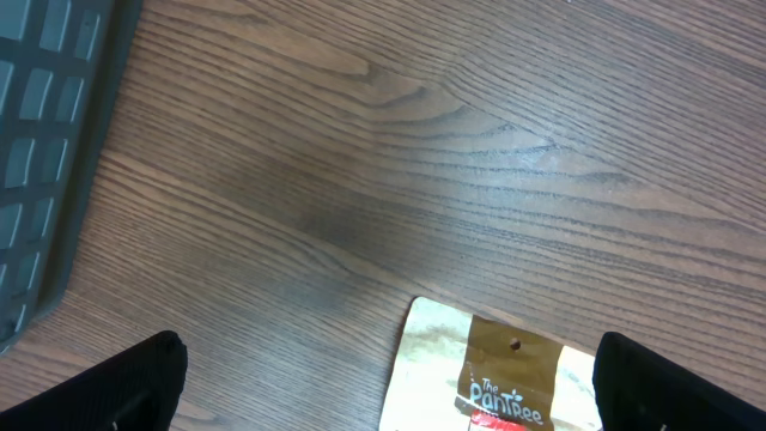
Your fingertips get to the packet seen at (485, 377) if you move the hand 74 millimeters to the right, 157 millimeters down and 131 millimeters forward.
